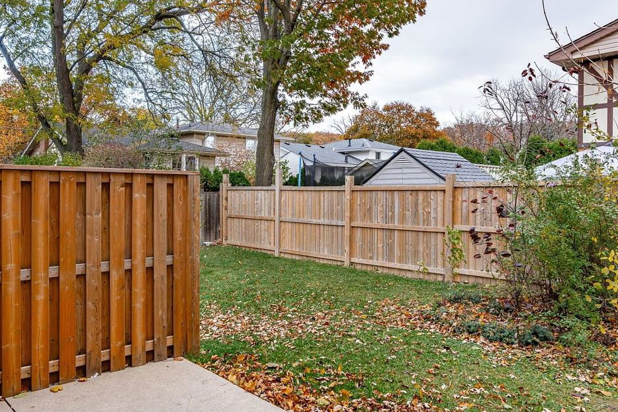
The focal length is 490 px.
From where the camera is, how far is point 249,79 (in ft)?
47.2

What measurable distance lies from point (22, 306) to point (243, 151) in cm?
2775

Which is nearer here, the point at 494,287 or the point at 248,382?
the point at 248,382

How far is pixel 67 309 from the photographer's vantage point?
10.5 feet

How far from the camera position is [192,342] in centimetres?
390

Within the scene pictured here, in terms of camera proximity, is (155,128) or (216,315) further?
(155,128)

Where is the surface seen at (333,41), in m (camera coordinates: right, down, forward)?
(0.63, -4.32, 13.14)

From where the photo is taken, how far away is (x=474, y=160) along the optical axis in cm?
2091

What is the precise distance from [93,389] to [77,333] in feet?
1.29

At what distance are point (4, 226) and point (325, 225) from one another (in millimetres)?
7216

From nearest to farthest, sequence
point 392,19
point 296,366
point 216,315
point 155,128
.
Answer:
point 296,366
point 216,315
point 392,19
point 155,128

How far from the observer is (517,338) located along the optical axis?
14.8 ft

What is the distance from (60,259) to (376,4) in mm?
11042

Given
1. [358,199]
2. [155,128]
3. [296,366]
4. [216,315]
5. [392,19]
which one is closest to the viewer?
[296,366]

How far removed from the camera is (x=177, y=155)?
79.9 feet

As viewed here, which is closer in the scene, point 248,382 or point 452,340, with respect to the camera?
point 248,382

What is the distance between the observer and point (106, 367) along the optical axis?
3445 mm

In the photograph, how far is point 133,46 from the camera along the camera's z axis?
14.4 meters

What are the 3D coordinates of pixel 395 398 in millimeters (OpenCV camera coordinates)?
(575, 1286, 3261)

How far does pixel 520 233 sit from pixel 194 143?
24921mm

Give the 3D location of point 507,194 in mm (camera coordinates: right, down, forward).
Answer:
(2548, -147, 6356)

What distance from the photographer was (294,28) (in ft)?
41.2

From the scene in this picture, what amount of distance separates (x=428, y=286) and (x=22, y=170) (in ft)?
18.8
